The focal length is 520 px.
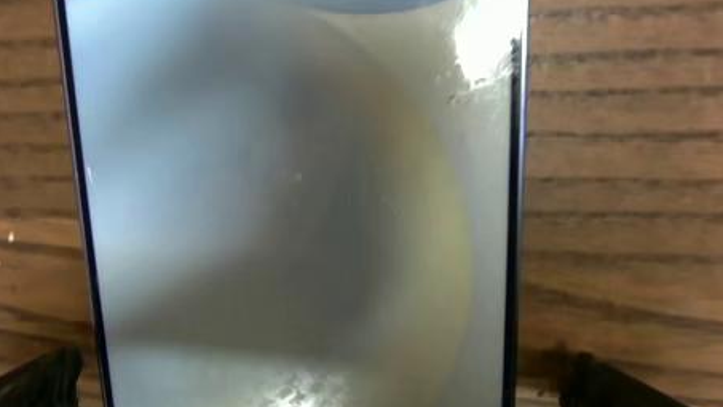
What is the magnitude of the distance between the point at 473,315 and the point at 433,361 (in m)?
0.01

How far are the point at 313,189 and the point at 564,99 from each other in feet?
0.15

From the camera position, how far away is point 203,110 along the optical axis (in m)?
0.09

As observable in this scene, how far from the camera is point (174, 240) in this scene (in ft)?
0.31

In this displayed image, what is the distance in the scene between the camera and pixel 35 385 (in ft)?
0.26

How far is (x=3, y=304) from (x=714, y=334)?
0.14 m

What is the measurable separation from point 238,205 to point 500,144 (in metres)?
0.05

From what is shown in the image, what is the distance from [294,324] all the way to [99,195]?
4.4cm

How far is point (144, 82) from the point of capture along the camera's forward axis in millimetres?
89

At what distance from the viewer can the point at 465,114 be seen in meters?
0.09

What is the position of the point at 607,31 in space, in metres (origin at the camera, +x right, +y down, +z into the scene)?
(0.041, -0.029, 0.090)

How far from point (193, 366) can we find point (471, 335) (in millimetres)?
53

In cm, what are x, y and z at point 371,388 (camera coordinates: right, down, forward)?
(0.2, 3.5, 9.9)

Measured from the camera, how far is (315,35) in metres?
0.09

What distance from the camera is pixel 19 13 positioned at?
8.8cm

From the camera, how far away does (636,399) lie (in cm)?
8.3

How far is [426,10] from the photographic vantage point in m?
0.09

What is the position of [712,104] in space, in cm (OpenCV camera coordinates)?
(6.0, -1.7, 9.2)
